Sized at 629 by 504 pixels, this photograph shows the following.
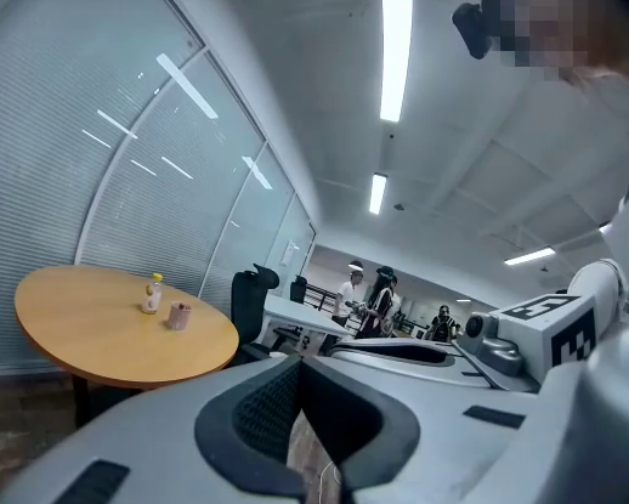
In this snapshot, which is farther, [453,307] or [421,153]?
[453,307]

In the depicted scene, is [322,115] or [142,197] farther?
[322,115]

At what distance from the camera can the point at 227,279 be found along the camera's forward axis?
6.428 ft

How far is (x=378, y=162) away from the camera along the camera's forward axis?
3.133 m

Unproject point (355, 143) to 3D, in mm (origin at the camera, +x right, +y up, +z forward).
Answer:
(715, 1873, 2956)

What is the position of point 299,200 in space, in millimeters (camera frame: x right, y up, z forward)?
(-261, 902, 3190)

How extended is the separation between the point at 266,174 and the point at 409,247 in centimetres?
371.6

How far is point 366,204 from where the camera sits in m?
4.353

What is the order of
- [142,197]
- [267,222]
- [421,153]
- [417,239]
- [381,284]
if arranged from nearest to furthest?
[142,197] < [381,284] < [267,222] < [421,153] < [417,239]

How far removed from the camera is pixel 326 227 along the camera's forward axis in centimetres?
473.0

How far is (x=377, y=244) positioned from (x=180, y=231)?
4.119m

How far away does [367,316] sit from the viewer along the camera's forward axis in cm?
229.0

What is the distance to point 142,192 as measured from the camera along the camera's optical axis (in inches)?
34.90

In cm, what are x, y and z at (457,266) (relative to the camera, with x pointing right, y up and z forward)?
(352.8, -30.0, 395.5)

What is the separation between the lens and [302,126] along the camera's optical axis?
2493 mm

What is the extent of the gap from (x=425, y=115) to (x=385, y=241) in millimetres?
2853

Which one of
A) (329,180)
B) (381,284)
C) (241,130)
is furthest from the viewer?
(329,180)

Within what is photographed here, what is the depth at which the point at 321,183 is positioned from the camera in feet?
12.627

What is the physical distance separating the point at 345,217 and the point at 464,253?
10.390 feet

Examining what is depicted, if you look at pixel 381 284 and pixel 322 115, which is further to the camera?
pixel 322 115

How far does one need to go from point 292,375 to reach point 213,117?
5.864 feet

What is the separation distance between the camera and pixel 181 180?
3.734 feet

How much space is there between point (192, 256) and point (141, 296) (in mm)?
787
